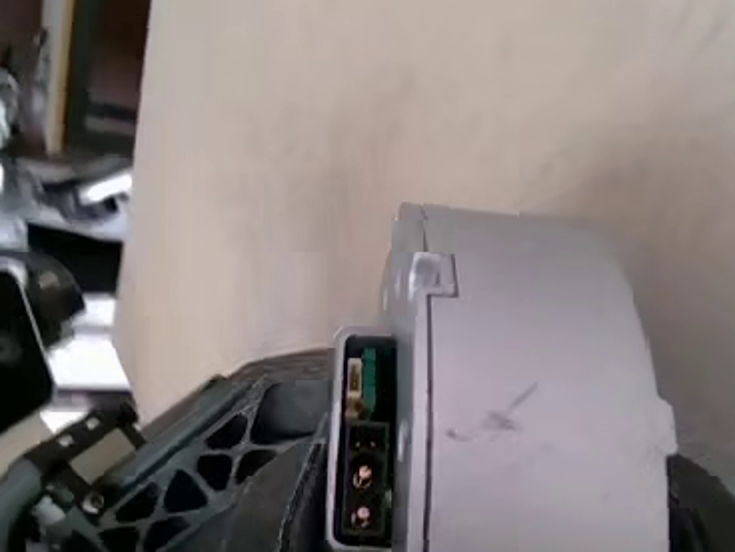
For this image, determine the depth of the point at <586, 141>. Tell me briefly.
Roughly 167 mm from the viewpoint.
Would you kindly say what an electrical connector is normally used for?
It is normally used to join electrical circuits so that power or signals can pass between them.
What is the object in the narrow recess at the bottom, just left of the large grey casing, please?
It is an electrical connector with metal contacts, next to a small green part.
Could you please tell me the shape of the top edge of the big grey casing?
Gently curved, sloping down to the right
